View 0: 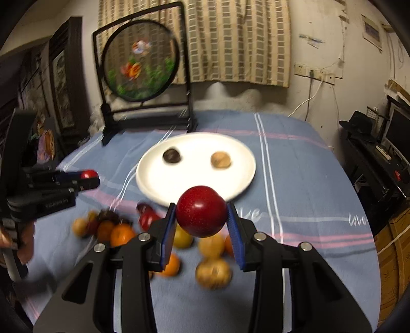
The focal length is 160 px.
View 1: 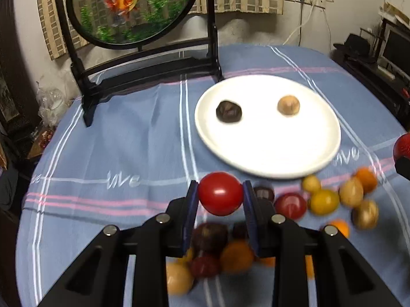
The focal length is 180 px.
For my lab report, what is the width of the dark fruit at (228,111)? about 44 millimeters
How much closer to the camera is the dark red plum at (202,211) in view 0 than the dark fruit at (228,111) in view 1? 199 millimeters
